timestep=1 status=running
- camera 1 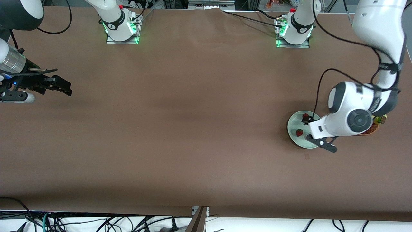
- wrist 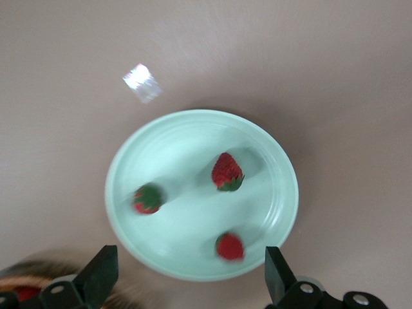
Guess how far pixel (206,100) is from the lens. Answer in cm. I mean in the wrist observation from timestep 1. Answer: 25.0
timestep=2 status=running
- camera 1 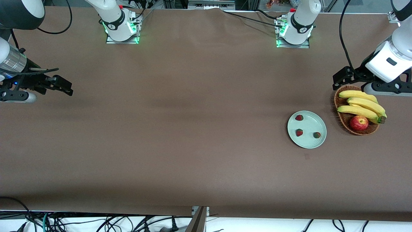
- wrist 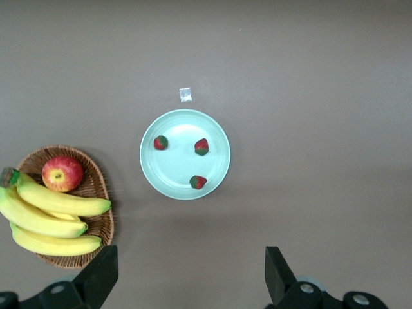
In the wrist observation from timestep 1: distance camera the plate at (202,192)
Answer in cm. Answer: 27.6
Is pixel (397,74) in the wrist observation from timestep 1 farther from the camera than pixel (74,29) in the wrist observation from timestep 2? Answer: No.
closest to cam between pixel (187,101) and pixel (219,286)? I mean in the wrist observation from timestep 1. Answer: pixel (187,101)
